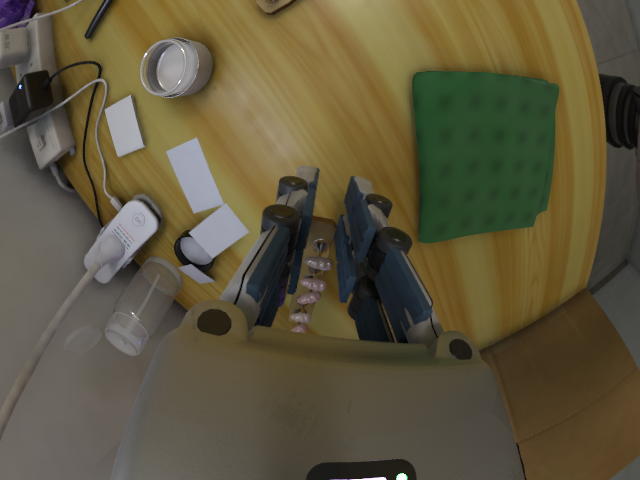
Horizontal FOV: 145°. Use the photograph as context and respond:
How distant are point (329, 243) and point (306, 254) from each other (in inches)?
0.76

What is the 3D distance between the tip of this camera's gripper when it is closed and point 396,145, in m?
0.099

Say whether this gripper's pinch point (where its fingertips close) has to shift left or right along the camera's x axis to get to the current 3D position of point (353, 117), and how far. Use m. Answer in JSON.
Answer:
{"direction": "right", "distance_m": 0.022}

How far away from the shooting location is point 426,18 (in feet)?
0.425

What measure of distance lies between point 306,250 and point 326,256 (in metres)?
0.015

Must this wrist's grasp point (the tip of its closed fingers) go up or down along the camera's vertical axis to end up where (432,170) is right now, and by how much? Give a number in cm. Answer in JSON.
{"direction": "up", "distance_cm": 4.5}

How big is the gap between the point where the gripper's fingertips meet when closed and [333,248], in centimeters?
10.5

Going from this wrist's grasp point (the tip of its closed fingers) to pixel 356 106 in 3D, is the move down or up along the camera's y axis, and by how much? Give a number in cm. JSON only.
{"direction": "up", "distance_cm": 9.1}

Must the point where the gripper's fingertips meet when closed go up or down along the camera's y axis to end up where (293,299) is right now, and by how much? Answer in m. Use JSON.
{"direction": "down", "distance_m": 0.063}

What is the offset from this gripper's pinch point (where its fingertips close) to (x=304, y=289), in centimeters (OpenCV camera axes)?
(-1.7, 5.2, 5.6)

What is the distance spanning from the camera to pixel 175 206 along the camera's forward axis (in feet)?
0.745

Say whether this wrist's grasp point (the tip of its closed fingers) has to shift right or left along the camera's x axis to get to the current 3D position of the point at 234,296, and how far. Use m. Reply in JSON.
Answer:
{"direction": "left", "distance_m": 0.027}

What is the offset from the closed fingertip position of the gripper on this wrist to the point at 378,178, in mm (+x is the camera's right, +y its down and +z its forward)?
(46, -41, 61)

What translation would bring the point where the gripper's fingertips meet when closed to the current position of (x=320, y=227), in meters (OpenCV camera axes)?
(-0.004, 0.003, 0.023)

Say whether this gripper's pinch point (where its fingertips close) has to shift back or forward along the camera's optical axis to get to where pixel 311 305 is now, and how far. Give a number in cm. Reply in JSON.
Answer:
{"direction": "forward", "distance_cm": 6.7}

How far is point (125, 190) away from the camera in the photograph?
21.5cm

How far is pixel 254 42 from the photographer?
14.7cm

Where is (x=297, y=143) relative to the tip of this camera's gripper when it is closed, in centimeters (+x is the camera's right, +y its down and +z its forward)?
(-2.2, -6.6, 4.6)

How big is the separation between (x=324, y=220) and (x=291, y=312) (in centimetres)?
9.8

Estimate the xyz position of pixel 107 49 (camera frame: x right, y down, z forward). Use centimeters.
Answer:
(-20.3, -18.2, 13.0)
